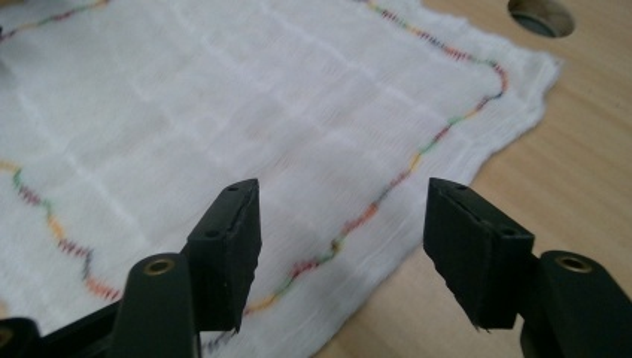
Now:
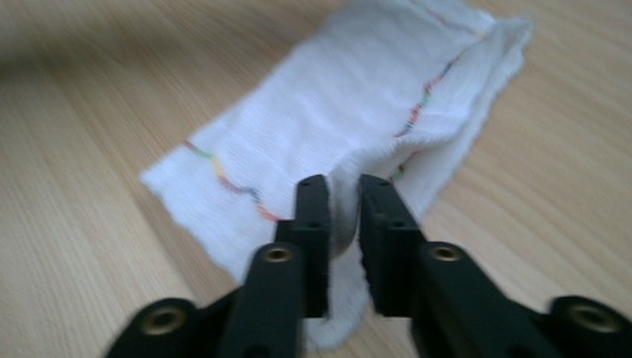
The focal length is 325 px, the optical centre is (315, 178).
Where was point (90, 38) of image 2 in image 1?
out of view
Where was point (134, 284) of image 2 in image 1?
out of view
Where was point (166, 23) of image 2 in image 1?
out of view
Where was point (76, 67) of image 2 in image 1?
out of view
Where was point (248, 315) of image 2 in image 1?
on the gripper
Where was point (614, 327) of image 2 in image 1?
on the gripper
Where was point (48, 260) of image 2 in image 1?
out of view
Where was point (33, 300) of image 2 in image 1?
out of view
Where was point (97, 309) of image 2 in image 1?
out of view
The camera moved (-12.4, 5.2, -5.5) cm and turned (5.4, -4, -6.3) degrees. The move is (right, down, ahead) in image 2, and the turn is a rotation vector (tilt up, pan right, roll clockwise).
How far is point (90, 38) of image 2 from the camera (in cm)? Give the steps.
Match in image 1: out of view, so can't triangulate
Depth ≈ 23.8 cm
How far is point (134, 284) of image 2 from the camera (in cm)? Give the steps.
Match in image 1: out of view, so can't triangulate
Depth ≈ 14.8 cm
